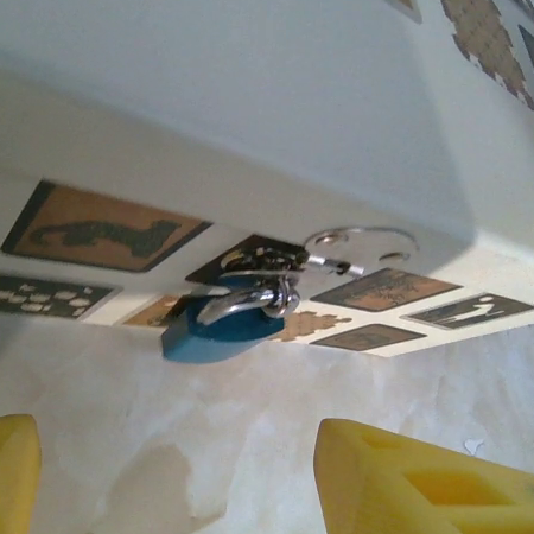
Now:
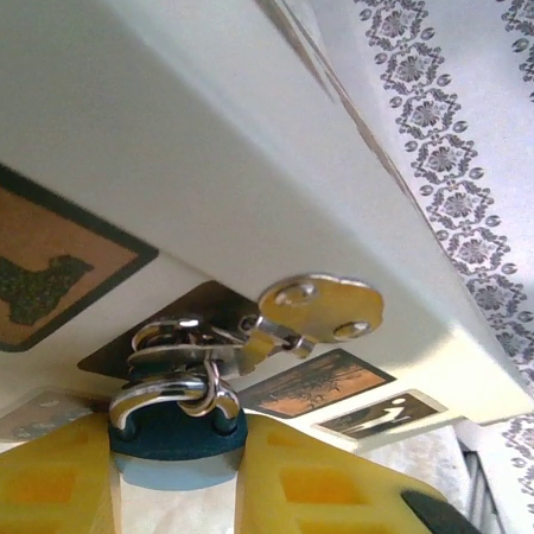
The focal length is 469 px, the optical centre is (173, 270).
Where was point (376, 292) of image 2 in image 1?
moved
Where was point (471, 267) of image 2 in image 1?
out of view
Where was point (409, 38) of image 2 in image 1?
out of view
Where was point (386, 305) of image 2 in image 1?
moved
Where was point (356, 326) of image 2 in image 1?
moved
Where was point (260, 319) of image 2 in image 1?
moved
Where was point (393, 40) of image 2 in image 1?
out of view
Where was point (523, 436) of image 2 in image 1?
out of view
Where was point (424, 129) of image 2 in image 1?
out of view
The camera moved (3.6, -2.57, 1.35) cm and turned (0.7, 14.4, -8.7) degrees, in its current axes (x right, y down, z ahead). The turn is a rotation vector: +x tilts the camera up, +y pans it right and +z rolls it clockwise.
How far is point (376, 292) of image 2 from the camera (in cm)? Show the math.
Same point in image 1: it moved, so can't triangulate
Depth ~ 6.1 cm
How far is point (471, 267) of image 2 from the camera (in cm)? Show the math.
Same point in image 1: out of view, so can't triangulate
Depth ~ 57.0 cm
